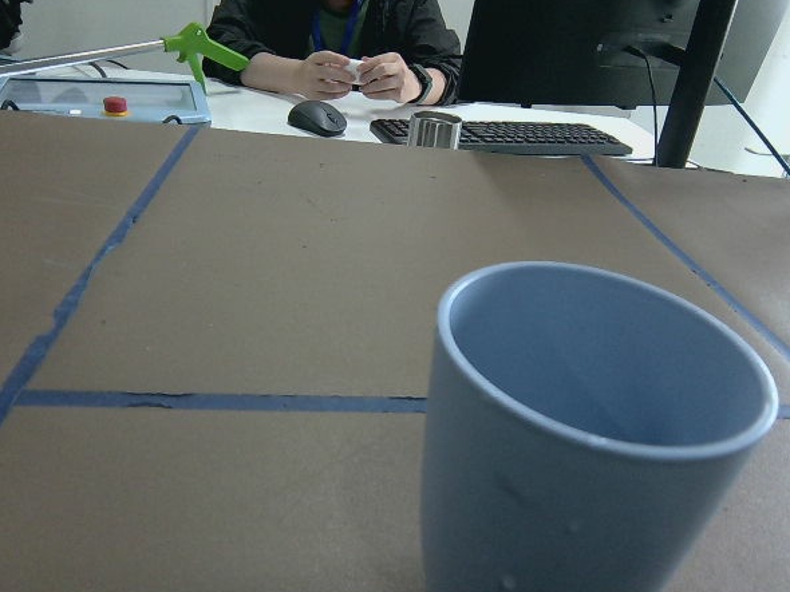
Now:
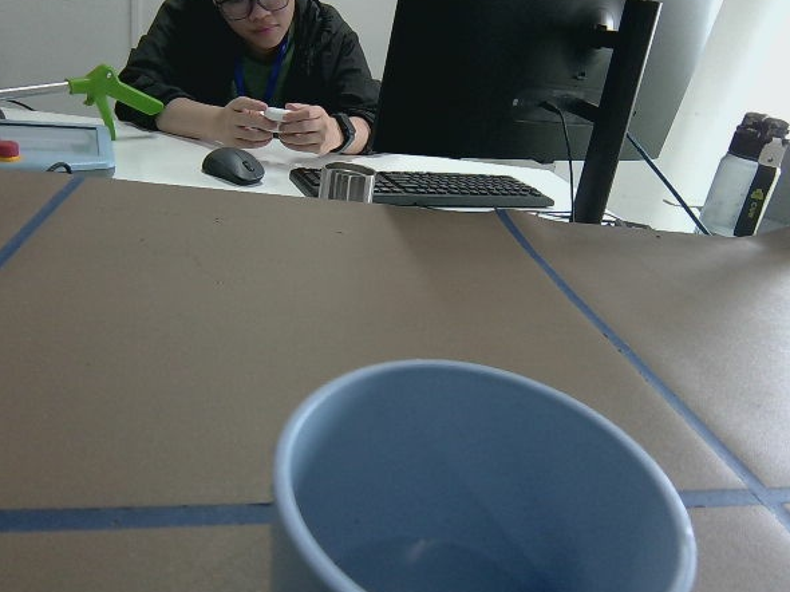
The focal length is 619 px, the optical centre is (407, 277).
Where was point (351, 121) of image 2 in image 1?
[427, 72]
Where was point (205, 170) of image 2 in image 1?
[291, 123]
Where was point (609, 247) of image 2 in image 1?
[695, 190]
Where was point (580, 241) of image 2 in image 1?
[665, 185]
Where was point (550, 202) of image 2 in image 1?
[628, 150]
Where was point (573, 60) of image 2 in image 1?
[661, 3]
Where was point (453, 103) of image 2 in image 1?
[538, 50]
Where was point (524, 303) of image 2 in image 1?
[613, 241]
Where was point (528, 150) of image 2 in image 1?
[613, 96]
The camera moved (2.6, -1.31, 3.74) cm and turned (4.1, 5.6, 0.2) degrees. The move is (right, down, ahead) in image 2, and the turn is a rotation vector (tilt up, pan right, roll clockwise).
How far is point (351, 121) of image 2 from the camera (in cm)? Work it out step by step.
In image 1: (427, 72)
Lens distortion: small
Corrected for the turn = (427, 72) rotated by (-4.1, -5.6, -0.2) degrees = (366, 120)
Shift in x = 366 − 351 = 15 px
Pixels from centre = 366 − 407 = -41 px
Depth = (focal length × move right − pixels from centre × move ahead) / shift = (619 × 2.6 − (-41) × 3.74) / 15 = (1609.4 − (-153.34)) / 15 = 1762.74 / 15 = 117.5 cm
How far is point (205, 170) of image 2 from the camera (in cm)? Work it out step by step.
In image 1: (291, 123)
Lens distortion: small
Corrected for the turn = (291, 123) rotated by (-4.1, -5.6, -0.2) degrees = (229, 167)
Shift in x = 229 − 205 = 24 px
Pixels from centre = 229 − 407 = -178 px
Depth = (focal length × move right − pixels from centre × move ahead) / shift = (619 × 2.6 − (-178) × 3.74) / 24 = (1609.4 − (-665.72)) / 24 = 2275.12 / 24 = 94.8 cm
